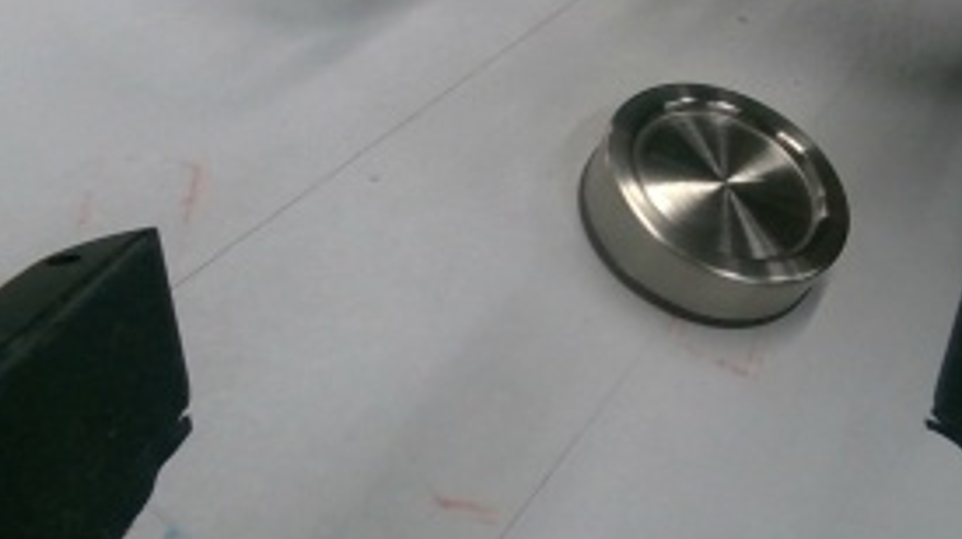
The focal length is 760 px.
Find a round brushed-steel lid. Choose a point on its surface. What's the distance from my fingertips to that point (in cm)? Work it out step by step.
Where the fingertips would meet: pixel (548, 296), depth ~ 10.8 cm
Round brushed-steel lid: pixel (711, 194), depth ~ 20.5 cm
Forward = object depth - fingertip depth = 20.5 - 10.8 = 9.7 cm
Right of the fingertips ~ 4.8 cm
Down from the fingertips ~ -3.2 cm
Straight-line distance = sqrt(forward**2 + right**2 + down**2) = sqrt(9.7**2 + 4.8**2 + (-3.2)**2) = 11.3 cm
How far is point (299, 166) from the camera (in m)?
0.199
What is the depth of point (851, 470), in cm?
19.0
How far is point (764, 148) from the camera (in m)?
0.219
